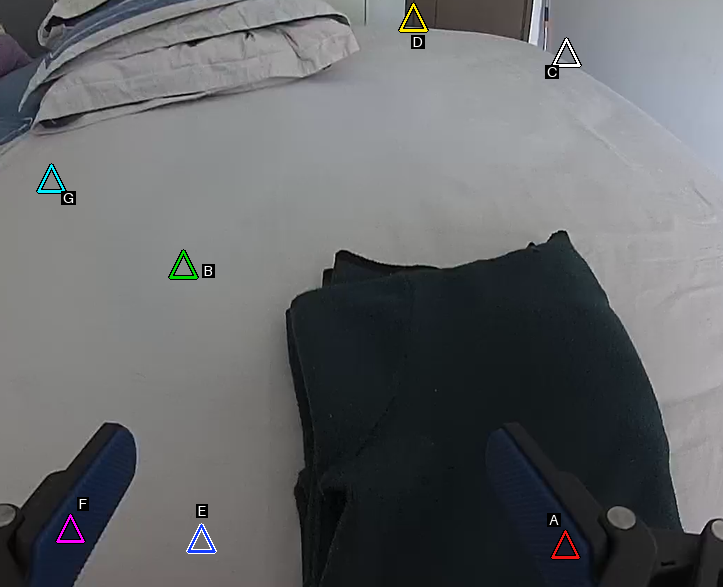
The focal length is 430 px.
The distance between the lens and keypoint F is six centimetres.
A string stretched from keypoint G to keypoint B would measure thirty-seven centimetres.
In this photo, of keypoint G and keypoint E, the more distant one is keypoint G.
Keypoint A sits seven centimetres from the camera.
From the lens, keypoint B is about thirty-seven centimetres away.
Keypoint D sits two hundred fifty-four centimetres from the camera.
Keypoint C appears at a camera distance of two hundred thirty centimetres.
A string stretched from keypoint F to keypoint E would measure seventeen centimetres.
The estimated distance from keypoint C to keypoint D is one hundred eight centimetres.
